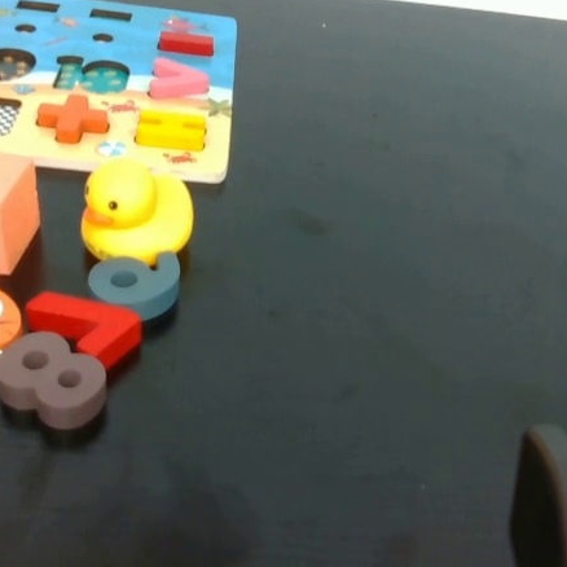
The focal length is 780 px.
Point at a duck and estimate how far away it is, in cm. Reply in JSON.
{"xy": [137, 211], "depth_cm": 26.9}
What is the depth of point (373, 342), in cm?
27.2
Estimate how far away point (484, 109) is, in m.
0.402
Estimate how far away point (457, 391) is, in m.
0.260
